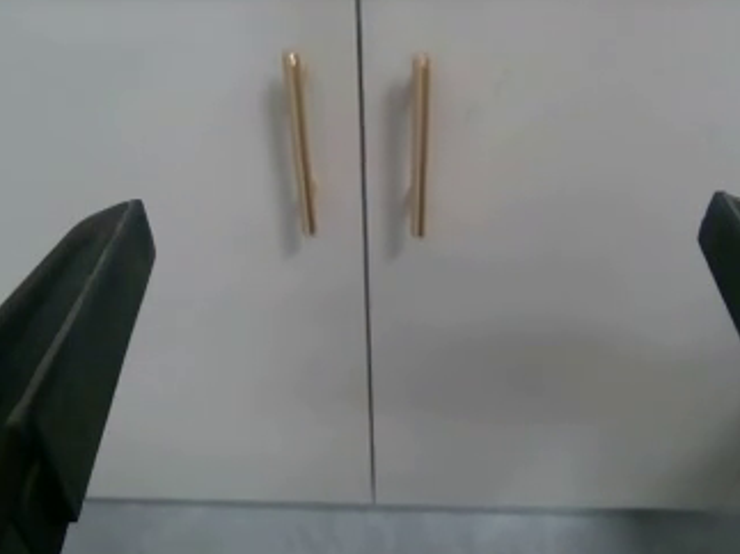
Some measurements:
Prompt: i need the depth for the spot at (569, 225)
In centimeters, please. Tell me briefly.
Response: About 61 cm.

Prompt: So is the spot at (539, 504) further from the camera than 47 cm, would you say?
Response: yes

Prompt: distance from the spot at (569, 225) to the spot at (184, 104), in centimeters? Tell me briefly.
Response: About 32 cm, straight-line.

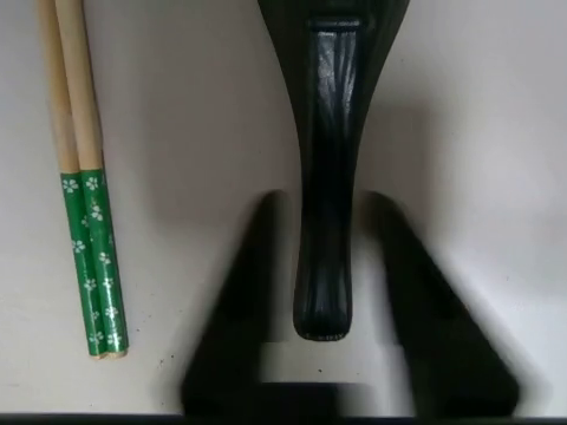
Prompt: i need the depth for the spot at (188, 84)
In centimeters, please. Tell me briefly.
Response: About 12 cm.

Prompt: So is the spot at (363, 195) further from the camera than 30 cm, would you say?
Response: no

Prompt: distance from the spot at (13, 59) to the spot at (363, 195), in centimeters? Tell me briefly.
Response: About 12 cm, straight-line.

